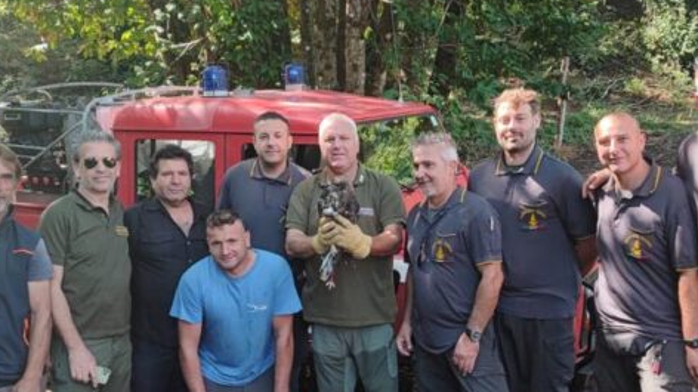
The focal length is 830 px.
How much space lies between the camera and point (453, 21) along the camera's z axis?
7.93 m

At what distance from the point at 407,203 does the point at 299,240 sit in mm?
1039

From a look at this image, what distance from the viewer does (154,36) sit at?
899 centimetres

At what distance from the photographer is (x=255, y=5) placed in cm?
836

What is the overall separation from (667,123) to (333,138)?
570 inches

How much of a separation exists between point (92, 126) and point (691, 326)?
347cm

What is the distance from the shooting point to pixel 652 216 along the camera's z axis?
10.9ft

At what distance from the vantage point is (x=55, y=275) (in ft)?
11.2

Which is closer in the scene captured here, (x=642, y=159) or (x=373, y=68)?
(x=642, y=159)

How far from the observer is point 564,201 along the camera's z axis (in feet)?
12.1

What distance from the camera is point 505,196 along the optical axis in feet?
12.3

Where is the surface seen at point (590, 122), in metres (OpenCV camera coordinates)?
(4.85, -1.48, 16.64)

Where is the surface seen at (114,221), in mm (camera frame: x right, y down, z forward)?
(-1028, 112, 3645)

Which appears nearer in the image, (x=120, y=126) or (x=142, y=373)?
(x=142, y=373)

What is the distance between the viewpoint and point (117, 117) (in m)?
4.77

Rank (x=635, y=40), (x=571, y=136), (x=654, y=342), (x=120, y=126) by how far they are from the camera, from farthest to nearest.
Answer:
(x=635, y=40) → (x=571, y=136) → (x=120, y=126) → (x=654, y=342)

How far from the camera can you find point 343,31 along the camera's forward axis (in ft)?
25.8

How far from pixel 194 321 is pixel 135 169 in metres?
1.40

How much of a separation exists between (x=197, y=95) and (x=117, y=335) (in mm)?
1955

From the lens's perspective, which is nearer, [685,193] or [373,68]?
[685,193]

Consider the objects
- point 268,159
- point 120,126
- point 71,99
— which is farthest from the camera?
point 71,99

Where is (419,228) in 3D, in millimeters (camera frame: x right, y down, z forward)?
(318, 148, 3739)

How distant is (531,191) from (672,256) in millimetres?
682
